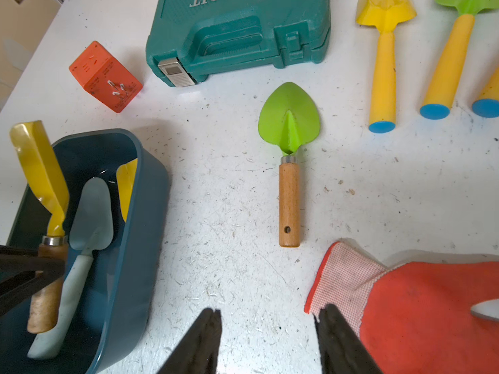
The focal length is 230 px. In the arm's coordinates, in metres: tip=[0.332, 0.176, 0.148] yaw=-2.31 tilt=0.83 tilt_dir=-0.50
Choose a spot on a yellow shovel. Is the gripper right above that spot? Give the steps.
Yellow shovel: at (39, 163)
Where the gripper would land: (300, 297)
Offset right in the picture ≈ -0.217 m
Offset up in the picture ≈ 0.104 m
Picture right, in the arm's axes = (cos(yaw), sin(yaw)) = (cos(-2.31), sin(-2.31)) = (-0.674, -0.739)
Picture up, in the arm's axes = (-sin(yaw), cos(yaw)) = (0.739, -0.674)
Move = offset right × picture right + offset up × picture up = -0.217 × (-0.674, -0.739) + 0.104 × (0.739, -0.674) = (0.223, 0.090) m
New position = tip + move = (0.332, 0.176) + (0.223, 0.090) = (0.555, 0.266) m
Length of the move = √(0.223² + 0.090²) = 0.240 m
Lined up (within 0.02 m)? 0.240 ≥ 0.02, so no
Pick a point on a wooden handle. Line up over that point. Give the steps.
Wooden handle: at (289, 168)
Where the gripper would land: (300, 297)
Offset right in the picture ≈ -0.003 m
Offset up in the picture ≈ 0.114 m
Picture right, in the arm's axes = (cos(yaw), sin(yaw)) = (cos(-2.31), sin(-2.31)) = (-0.674, -0.739)
Picture up, in the arm's axes = (-sin(yaw), cos(yaw)) = (0.739, -0.674)
Move = offset right × picture right + offset up × picture up = -0.003 × (-0.674, -0.739) + 0.114 × (0.739, -0.674) = (0.086, -0.075) m
New position = tip + move = (0.332, 0.176) + (0.086, -0.075) = (0.418, 0.101) m
Length of the move = √(0.086² + (-0.075)²) = 0.114 m
Lined up before the move (within 0.02 m)? 0.114 ≥ 0.02, so no
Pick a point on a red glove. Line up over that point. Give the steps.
Red glove: at (443, 352)
Where the gripper would land: (300, 297)
Offset right in the picture ≈ 0.108 m
Offset up in the picture ≈ -0.032 m
Picture right, in the arm's axes = (cos(yaw), sin(yaw)) = (cos(-2.31), sin(-2.31)) = (-0.674, -0.739)
Picture up, in the arm's axes = (-sin(yaw), cos(yaw)) = (0.739, -0.674)
Move = offset right × picture right + offset up × picture up = 0.108 × (-0.674, -0.739) + (-0.032) × (0.739, -0.674) = (-0.096, -0.058) m
New position = tip + move = (0.332, 0.176) + (-0.096, -0.058) = (0.236, 0.118) m
Length of the move = √((-0.096)² + (-0.058)²) = 0.112 m
Lined up before the move (within 0.02 m)? 0.112 ≥ 0.02, so no
